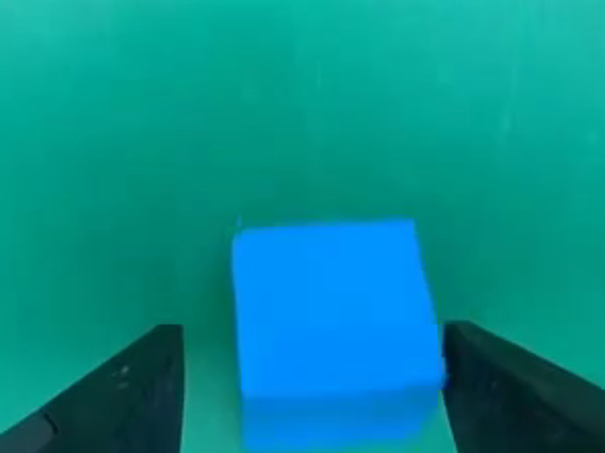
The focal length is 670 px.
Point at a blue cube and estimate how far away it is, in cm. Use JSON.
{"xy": [334, 335], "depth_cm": 9.2}
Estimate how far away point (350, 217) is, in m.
0.105
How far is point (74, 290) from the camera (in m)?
0.106
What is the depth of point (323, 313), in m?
0.093
